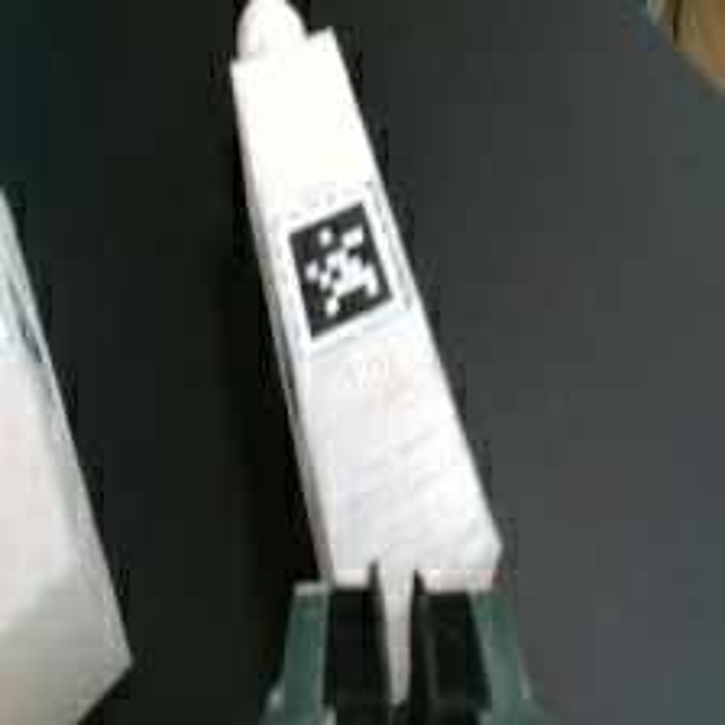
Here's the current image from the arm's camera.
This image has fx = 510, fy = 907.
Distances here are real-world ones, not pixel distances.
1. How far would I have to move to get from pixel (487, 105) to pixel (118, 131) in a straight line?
0.129m
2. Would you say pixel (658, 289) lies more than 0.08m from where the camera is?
Yes
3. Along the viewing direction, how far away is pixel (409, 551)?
0.091m
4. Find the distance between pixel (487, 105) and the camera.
0.185m
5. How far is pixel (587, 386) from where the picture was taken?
0.143m
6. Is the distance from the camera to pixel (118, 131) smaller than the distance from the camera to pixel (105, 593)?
No
